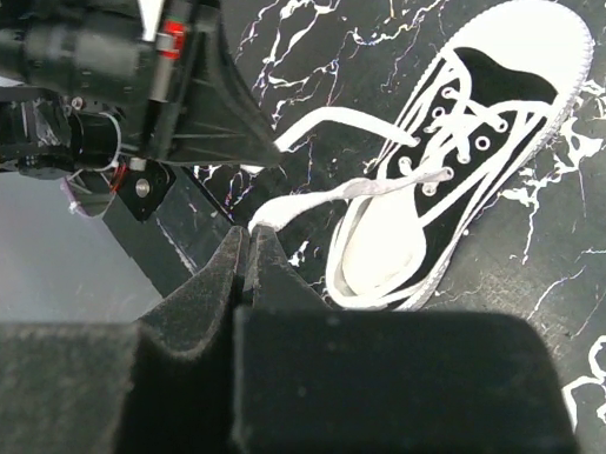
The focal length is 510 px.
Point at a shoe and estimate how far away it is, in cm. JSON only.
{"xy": [486, 112], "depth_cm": 31.7}
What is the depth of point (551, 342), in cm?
34.3
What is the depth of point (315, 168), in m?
0.442
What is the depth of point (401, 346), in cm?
3.2
